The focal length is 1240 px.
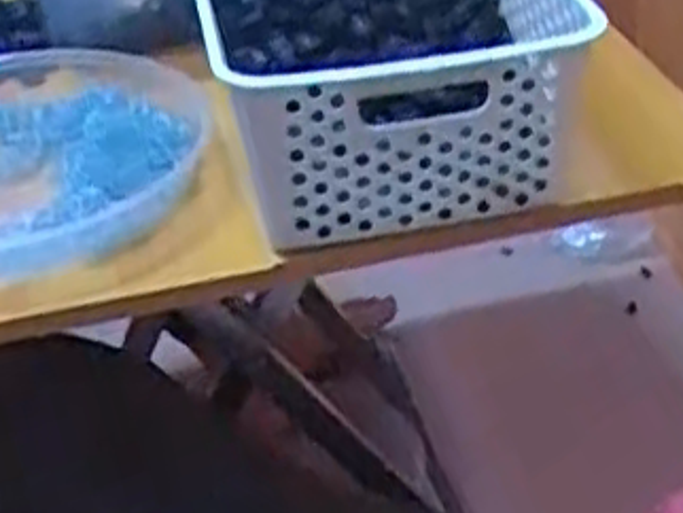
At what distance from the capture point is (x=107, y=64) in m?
0.866

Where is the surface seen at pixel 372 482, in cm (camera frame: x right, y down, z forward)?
(2.4, 17.6, 97.0)

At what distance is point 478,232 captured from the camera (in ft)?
2.224

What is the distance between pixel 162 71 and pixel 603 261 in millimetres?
685

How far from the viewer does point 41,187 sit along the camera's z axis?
0.745 m

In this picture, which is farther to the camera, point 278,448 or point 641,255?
point 641,255

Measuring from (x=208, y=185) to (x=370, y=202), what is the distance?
10.7 centimetres

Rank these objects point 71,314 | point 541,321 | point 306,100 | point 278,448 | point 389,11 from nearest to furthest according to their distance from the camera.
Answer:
1. point 306,100
2. point 71,314
3. point 389,11
4. point 278,448
5. point 541,321

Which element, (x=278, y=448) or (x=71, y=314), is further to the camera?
(x=278, y=448)

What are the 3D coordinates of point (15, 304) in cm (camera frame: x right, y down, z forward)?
(-17.5, 2.6, 68.0)

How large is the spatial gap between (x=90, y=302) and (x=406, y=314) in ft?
2.368

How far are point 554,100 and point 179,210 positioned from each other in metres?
0.218

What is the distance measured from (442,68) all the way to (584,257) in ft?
2.697

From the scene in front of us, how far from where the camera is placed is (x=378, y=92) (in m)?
0.607

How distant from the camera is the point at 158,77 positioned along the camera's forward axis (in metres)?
0.912

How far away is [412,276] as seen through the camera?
1.338 m

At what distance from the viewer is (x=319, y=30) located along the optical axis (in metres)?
0.774

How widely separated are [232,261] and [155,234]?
61 millimetres

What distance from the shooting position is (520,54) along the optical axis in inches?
24.28

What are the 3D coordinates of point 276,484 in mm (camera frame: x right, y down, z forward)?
(-49, 175, 961)

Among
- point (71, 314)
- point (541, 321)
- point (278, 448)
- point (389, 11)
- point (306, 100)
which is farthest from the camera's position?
point (541, 321)

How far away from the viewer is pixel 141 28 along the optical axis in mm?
868

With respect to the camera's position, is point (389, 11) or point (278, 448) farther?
point (278, 448)
